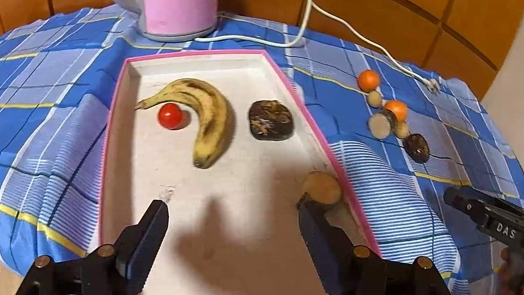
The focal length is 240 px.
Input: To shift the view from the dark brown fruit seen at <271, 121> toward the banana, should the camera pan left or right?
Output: left
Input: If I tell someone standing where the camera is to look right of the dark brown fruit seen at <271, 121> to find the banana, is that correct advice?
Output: no
